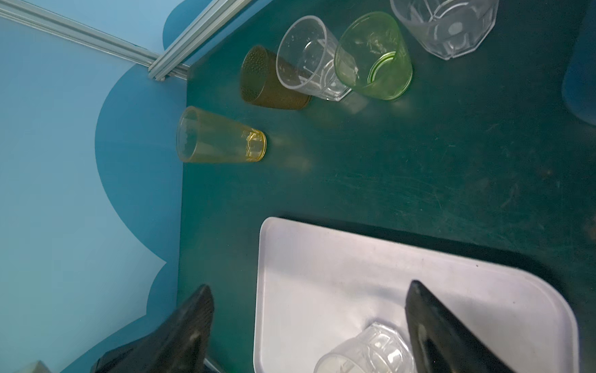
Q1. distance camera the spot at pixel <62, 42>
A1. 20.9 inches

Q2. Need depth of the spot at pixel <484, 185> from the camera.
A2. 8.8 inches

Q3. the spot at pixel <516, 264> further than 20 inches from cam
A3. no

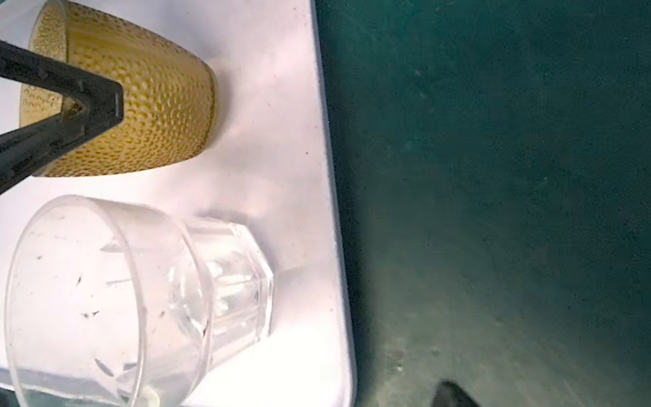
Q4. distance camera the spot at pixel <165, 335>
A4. 6.0 inches

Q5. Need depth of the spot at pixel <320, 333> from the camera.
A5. 8.7 inches

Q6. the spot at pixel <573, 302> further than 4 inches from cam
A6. yes

